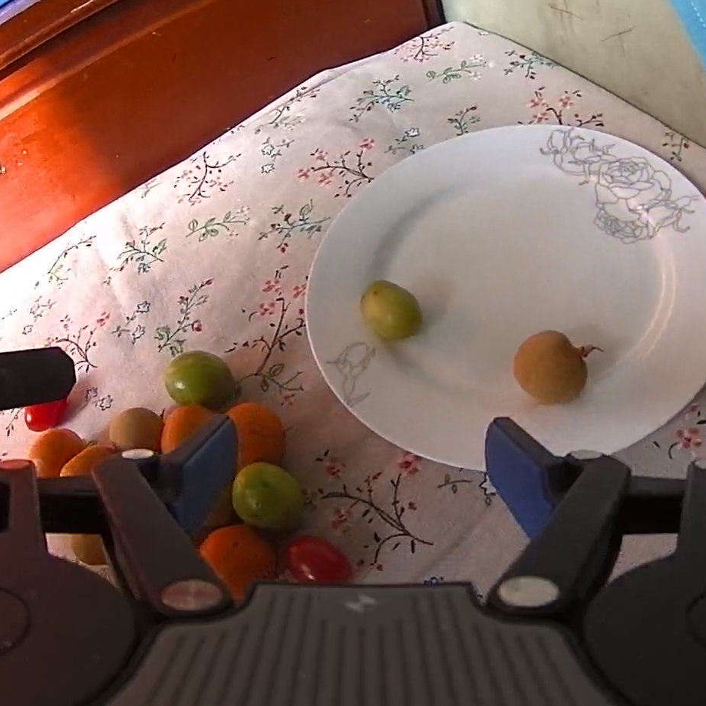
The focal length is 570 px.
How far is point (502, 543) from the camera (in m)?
0.192
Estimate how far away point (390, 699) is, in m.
0.042
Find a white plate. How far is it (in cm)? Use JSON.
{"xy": [659, 238], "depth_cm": 24.6}
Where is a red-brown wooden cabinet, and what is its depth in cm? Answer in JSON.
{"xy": [183, 31], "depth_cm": 36.7}
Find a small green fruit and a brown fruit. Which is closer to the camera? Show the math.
Small green fruit: at (390, 308), depth ≈ 24.6 cm
Brown fruit: at (549, 366), depth ≈ 20.3 cm
Compare the depths: 20.3 < 24.6
Answer: brown fruit
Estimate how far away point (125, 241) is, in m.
0.374
